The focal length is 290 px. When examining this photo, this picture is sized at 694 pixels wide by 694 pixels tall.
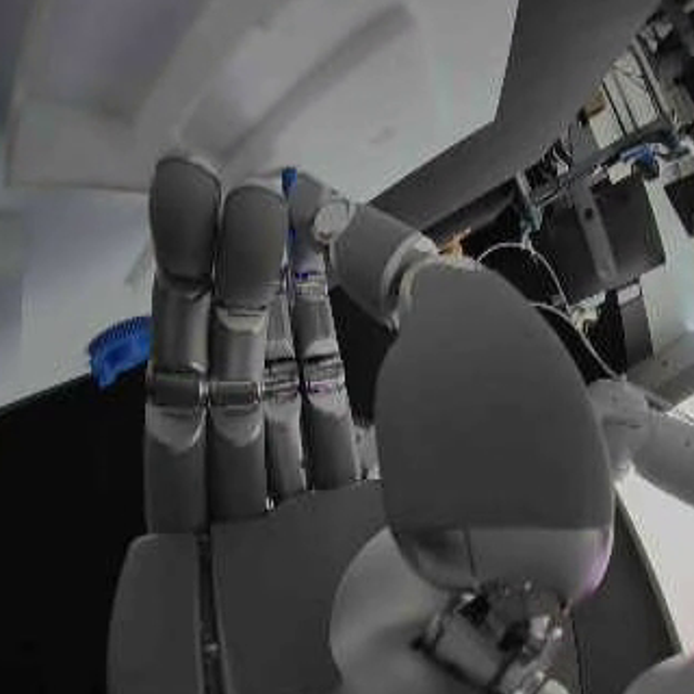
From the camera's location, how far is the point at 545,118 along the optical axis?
0.775ft

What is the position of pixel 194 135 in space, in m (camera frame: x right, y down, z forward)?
(-0.051, -0.055, 0.078)

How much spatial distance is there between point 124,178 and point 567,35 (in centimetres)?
23.6

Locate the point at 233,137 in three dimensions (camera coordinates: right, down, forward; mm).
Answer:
(-42, -60, 91)

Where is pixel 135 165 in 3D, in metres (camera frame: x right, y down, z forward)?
(-0.070, -0.046, 0.073)

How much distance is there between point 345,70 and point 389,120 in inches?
2.02

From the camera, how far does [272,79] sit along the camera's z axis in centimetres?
7.5

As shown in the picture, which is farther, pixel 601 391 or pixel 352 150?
pixel 601 391

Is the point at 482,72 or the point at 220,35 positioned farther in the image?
the point at 482,72

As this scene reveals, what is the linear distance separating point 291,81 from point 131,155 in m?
0.056

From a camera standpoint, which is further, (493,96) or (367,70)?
(493,96)

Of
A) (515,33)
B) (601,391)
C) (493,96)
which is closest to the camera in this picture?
(515,33)

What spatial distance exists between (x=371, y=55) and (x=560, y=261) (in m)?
1.231

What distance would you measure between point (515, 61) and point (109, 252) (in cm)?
23.3

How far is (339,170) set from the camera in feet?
0.499

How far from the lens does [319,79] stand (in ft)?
0.270

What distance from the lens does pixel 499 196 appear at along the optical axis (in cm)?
109.9

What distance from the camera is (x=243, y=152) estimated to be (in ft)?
0.328

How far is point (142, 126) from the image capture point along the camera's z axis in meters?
0.062

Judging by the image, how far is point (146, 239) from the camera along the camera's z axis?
115 mm

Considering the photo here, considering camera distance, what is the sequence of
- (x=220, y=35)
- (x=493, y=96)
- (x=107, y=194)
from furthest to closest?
(x=493, y=96)
(x=107, y=194)
(x=220, y=35)

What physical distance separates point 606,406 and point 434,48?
42.7cm

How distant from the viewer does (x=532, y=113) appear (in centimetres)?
21.1
